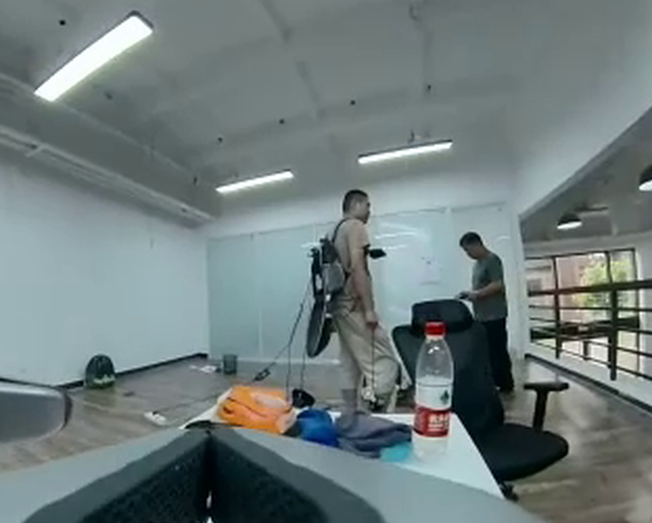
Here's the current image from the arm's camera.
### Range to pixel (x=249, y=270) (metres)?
That's 5.8 m.

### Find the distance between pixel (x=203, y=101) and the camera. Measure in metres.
The camera is 3.9 m from pixel (x=203, y=101).

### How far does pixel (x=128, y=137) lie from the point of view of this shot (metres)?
Pixel (x=128, y=137) sits about 3.2 m away.

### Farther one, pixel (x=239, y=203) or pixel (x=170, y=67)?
The farther one is pixel (x=239, y=203).

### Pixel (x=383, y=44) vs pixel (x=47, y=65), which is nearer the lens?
Pixel (x=47, y=65) is in front.

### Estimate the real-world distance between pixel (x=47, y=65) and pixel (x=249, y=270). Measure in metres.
About 4.6 m.

